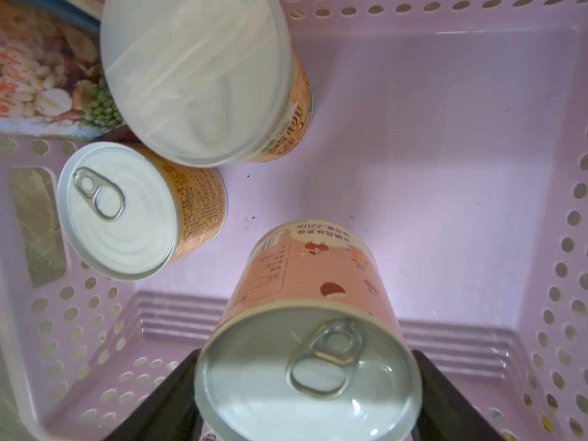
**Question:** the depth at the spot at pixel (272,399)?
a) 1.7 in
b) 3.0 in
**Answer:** b

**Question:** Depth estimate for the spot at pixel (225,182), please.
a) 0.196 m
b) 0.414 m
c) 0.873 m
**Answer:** a

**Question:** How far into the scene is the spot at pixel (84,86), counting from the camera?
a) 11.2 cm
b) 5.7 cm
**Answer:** a

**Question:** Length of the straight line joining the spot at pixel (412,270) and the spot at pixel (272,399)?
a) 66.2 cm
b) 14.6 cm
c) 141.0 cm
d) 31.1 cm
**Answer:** b

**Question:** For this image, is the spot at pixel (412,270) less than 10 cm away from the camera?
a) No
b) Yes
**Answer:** a

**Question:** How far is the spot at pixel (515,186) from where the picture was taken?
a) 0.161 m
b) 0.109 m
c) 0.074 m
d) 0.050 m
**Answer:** a

